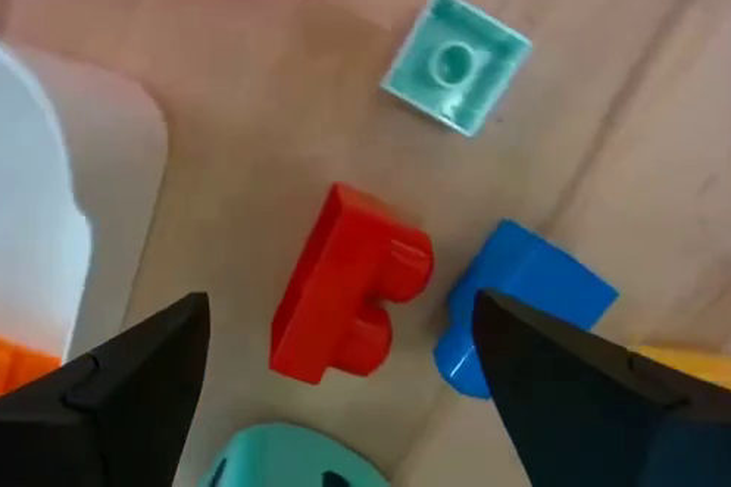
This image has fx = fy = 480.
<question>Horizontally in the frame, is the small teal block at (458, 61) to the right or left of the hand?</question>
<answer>right</answer>
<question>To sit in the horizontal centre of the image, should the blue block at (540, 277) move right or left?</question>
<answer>left</answer>
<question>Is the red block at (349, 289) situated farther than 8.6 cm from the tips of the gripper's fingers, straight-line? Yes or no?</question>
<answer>no</answer>
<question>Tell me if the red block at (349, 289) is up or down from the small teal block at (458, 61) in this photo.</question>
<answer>down</answer>
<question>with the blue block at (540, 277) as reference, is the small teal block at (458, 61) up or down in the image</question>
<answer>up</answer>
